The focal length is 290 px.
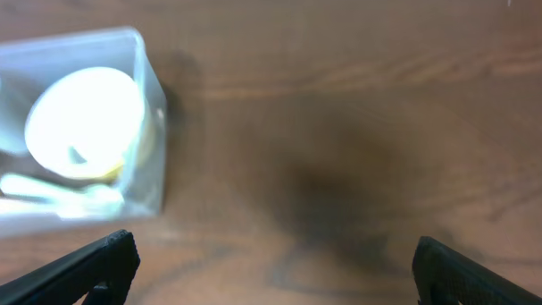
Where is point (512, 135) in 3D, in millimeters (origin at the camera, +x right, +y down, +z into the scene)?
(273, -19, 325)

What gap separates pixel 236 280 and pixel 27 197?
261mm

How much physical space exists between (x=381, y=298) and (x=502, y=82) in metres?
0.30

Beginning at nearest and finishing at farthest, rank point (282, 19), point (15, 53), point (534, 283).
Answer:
point (534, 283) → point (15, 53) → point (282, 19)

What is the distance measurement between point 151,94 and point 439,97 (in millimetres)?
338

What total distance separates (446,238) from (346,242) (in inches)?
3.86

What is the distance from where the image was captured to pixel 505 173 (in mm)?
307

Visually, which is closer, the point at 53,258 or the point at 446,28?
the point at 53,258

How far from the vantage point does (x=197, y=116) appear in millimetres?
364

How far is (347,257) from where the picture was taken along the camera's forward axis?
280 mm

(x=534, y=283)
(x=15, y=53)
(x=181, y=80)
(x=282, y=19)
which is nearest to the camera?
(x=534, y=283)

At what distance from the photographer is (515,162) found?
12.25 inches

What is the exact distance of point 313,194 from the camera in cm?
31.0

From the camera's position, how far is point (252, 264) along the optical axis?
283mm

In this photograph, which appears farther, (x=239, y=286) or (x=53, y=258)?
(x=53, y=258)

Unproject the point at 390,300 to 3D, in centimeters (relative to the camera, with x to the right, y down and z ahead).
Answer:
(10.9, 13.4, 26.1)

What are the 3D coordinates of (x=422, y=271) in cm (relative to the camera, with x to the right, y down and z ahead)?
(4.8, 3.7, 9.0)

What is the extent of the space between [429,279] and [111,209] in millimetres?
315

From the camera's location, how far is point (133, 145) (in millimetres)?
267

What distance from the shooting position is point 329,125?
0.35 m

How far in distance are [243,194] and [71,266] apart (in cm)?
24.4

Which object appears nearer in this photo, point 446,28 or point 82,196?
point 82,196

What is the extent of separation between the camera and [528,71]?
1.192 ft
